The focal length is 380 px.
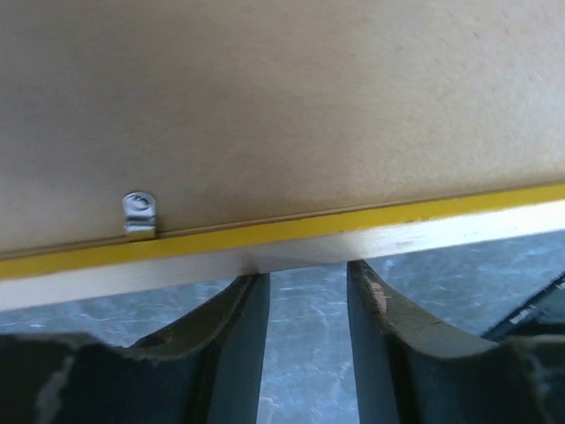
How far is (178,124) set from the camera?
10.6 centimetres

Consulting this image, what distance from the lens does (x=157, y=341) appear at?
0.071 metres

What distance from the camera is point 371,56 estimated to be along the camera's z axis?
9.6 cm

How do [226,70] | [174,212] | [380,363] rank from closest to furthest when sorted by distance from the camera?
1. [380,363]
2. [226,70]
3. [174,212]

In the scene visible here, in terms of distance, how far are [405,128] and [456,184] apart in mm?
31

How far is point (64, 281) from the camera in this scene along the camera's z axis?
0.135m

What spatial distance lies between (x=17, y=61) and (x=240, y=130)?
5.4 centimetres

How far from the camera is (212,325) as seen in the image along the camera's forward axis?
0.262ft

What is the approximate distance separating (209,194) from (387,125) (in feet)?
0.192

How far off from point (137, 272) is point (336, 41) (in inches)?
3.86

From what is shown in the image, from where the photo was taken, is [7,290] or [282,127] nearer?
[282,127]

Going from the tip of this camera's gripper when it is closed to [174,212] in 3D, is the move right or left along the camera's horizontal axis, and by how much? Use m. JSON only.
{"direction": "left", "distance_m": 0.044}

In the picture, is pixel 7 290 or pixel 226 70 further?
pixel 7 290

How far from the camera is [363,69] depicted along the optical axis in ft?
0.322

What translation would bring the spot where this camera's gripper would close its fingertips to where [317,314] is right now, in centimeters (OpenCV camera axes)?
(0.7, 3.0, 3.4)

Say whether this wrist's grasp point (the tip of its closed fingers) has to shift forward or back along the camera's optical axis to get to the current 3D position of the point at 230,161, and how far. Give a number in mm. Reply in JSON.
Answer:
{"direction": "back", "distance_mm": 34}

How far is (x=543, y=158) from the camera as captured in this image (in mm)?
120

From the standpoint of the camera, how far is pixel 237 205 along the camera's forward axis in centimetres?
12.7

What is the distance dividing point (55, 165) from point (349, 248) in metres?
0.094

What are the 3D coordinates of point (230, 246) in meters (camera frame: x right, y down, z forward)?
(-0.017, 0.011, 0.129)

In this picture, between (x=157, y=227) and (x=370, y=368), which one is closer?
(x=370, y=368)

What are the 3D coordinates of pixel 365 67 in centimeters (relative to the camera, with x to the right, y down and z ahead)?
(2.2, -3.8, 9.8)

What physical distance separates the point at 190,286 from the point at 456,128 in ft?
0.380

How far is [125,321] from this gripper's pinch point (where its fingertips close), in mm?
86

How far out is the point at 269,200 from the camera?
12.6 cm

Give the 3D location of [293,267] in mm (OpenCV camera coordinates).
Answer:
(4, 20, 141)

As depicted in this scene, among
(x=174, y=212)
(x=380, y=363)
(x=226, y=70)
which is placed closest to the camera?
(x=380, y=363)
